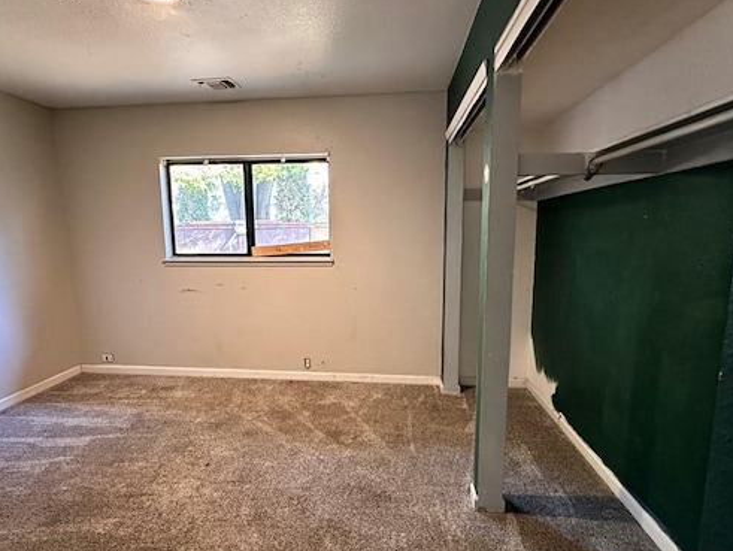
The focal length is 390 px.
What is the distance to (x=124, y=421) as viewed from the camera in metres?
2.80

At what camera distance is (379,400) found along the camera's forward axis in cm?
317

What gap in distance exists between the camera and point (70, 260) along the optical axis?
3650mm

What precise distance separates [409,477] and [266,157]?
2772 millimetres

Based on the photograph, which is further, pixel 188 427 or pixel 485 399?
pixel 188 427

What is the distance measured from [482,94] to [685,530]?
6.86ft

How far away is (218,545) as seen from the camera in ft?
5.56

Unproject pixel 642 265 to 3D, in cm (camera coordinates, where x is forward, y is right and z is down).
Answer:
(190, 132, -5)

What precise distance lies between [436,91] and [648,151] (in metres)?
1.88

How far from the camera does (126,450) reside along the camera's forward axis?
2.44 metres

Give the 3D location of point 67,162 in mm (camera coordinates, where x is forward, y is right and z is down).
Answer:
(3525, -2770, -1048)

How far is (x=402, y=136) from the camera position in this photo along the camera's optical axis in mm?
3307

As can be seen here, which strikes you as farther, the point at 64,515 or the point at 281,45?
the point at 281,45

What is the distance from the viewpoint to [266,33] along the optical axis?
2238mm

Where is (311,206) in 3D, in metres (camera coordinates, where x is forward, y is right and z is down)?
(3.53, -0.51, -0.62)

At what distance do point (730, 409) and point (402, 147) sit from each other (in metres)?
3.09

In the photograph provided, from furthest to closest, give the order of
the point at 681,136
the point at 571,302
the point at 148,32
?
1. the point at 571,302
2. the point at 148,32
3. the point at 681,136

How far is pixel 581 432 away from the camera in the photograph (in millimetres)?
2453

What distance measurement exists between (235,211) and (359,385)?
6.49 ft

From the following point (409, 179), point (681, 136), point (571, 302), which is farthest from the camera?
point (409, 179)

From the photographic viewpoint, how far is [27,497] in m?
1.99

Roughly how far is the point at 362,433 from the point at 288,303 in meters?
1.40

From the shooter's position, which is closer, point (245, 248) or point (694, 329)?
point (694, 329)
